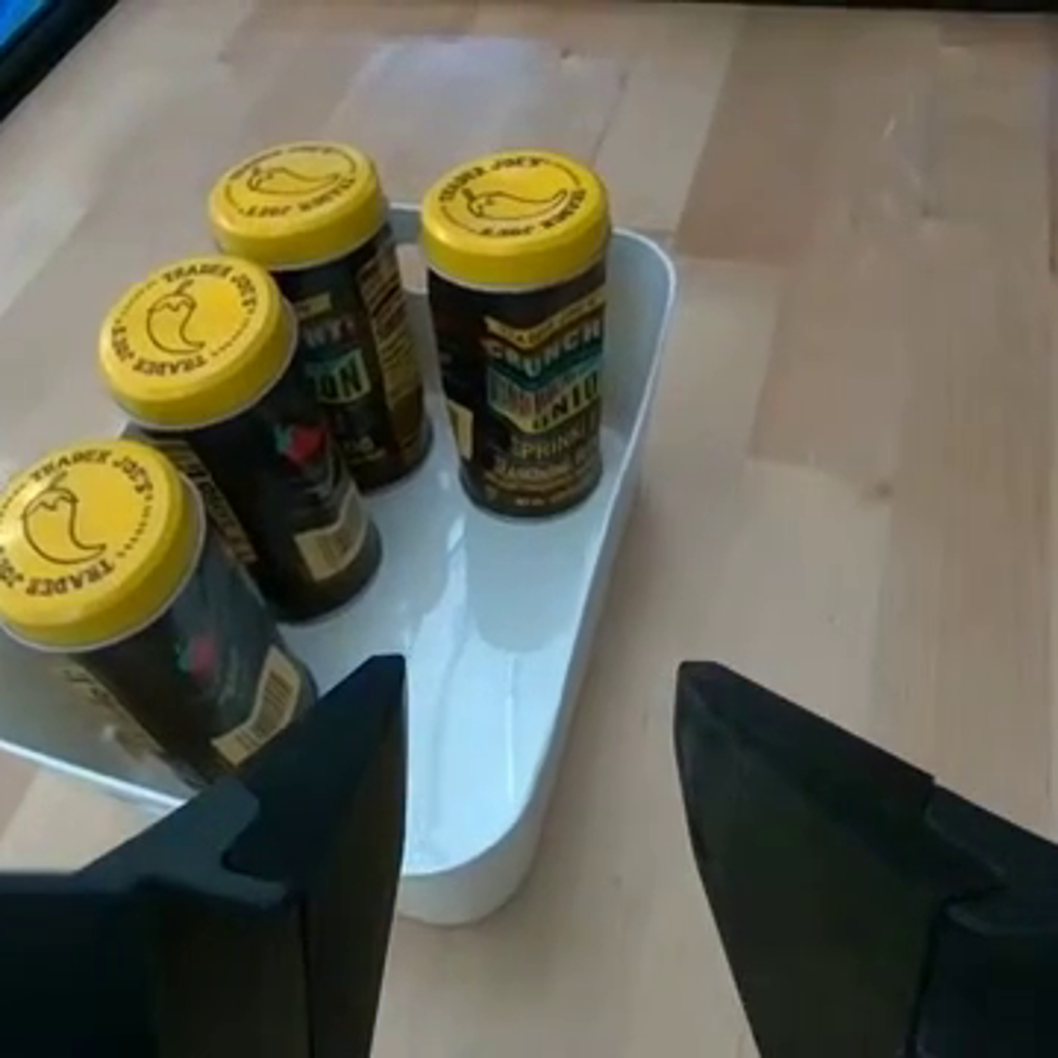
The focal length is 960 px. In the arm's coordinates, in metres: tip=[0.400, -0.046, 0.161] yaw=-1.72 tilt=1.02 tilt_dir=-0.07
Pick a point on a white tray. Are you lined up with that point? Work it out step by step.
White tray: pixel (477, 603)
Going straight down, the gripper lands at: (553, 1015)
Error right in the image ≈ -0.016 m
Error up in the image ≈ 0.118 m
Image right, in the arm's axes = (cos(yaw), sin(yaw)) = (cos(-1.72), sin(-1.72)) = (-0.149, -0.989)
Image up, in the arm's axes = (-sin(yaw), cos(yaw)) = (0.989, -0.149)
Move = error right × image right + error up × image up = -0.016 × (-0.149, -0.989) + 0.118 × (0.989, -0.149) = (0.119, -0.002) m
New position = tip + move = (0.400, -0.046) + (0.119, -0.002) = (0.519, -0.048) m
Distance to move = √(0.119² + (-0.002)²) = 0.119 m
Lined up (within 0.02 m)? 0.119 ≥ 0.02, so no
